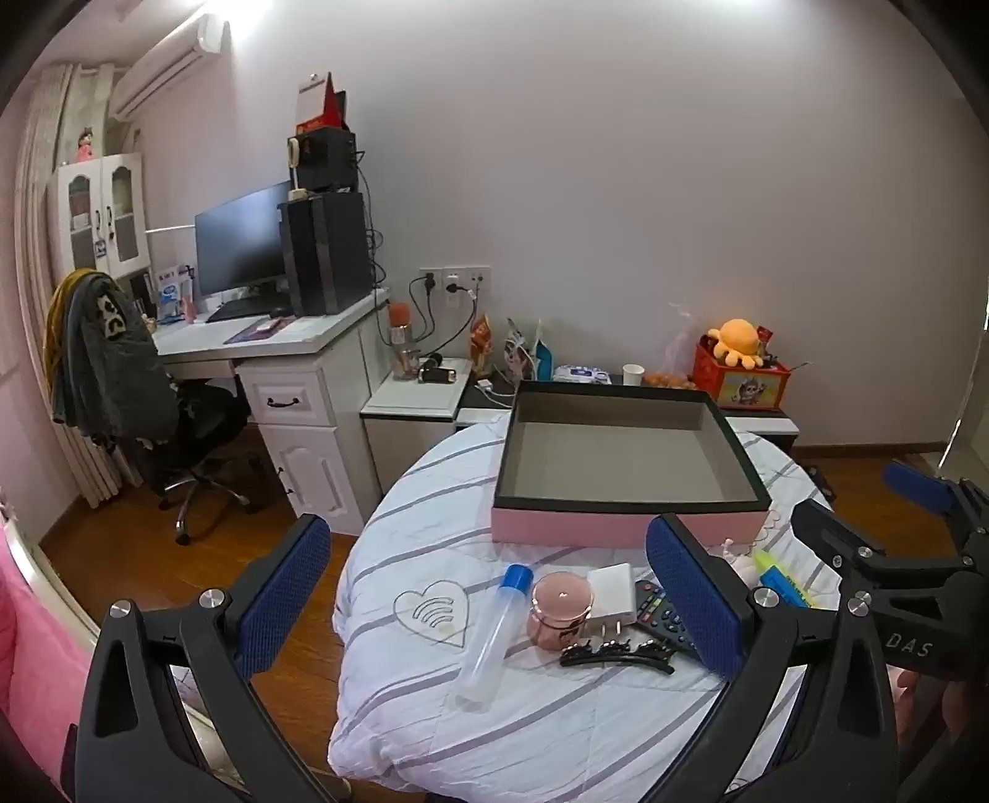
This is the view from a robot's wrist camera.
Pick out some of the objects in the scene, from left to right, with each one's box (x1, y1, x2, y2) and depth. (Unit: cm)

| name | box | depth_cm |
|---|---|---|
| black office chair | [119, 381, 263, 545] | 114.8 |
| black computer monitor | [195, 181, 291, 295] | 112.1 |
| clear plastic tube | [454, 565, 532, 707] | 22.5 |
| pink and black box | [491, 382, 771, 549] | 44.3 |
| pink cosmetic jar | [527, 571, 593, 652] | 24.1 |
| black hair clip | [559, 639, 676, 675] | 22.7 |
| white power adapter | [585, 563, 637, 633] | 25.8 |
| white paper cup | [622, 364, 645, 386] | 118.8 |
| black remote control | [635, 580, 700, 662] | 25.7 |
| red box | [692, 335, 791, 410] | 105.2 |
| orange octopus plush toy | [707, 319, 763, 369] | 103.2 |
| yellow and blue tube | [752, 549, 813, 608] | 25.0 |

